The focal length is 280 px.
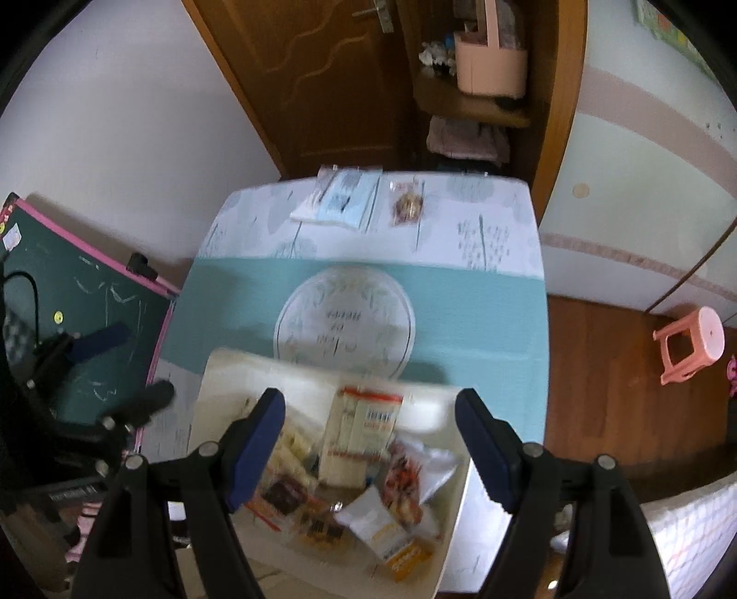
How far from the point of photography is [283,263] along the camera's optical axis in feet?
1.498

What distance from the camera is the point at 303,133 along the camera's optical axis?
1218 mm

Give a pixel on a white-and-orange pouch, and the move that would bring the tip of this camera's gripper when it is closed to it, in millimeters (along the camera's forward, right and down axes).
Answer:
(382, 529), offset (102, 12, 184)

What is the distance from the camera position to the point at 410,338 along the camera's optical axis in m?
0.359

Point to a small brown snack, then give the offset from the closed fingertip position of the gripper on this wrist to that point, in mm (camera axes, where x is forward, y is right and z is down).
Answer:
(408, 205), offset (285, 60, -211)

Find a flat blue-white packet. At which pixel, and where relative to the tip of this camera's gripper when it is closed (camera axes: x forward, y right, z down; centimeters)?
(341,202), offset (31.8, -4.9, -22.9)

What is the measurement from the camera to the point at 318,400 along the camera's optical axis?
1.147 ft

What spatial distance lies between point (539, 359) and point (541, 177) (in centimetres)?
46.2

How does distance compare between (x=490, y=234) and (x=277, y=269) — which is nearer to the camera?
(x=490, y=234)

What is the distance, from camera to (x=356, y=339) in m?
0.375

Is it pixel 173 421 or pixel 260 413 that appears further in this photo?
pixel 173 421

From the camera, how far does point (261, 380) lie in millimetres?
376

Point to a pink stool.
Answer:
(691, 343)

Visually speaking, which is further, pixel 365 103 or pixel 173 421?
pixel 365 103

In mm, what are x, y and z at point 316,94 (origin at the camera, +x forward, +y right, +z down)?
(979, -242, -1023)

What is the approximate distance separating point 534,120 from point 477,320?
51.9 cm

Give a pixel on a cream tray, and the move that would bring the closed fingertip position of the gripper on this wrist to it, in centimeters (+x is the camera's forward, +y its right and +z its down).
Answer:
[219,392], offset (19.8, -19.9, 6.3)

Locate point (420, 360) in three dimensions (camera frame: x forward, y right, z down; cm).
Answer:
(34.6, 6.4, 5.4)

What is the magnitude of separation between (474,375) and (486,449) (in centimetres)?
25.7

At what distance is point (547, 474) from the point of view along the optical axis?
0.198 feet

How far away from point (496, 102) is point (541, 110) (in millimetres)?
139

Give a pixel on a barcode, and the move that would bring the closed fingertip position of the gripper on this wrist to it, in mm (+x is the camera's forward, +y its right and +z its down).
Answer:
(378, 415), offset (173, 9, 74)

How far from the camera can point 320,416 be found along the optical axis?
341 mm
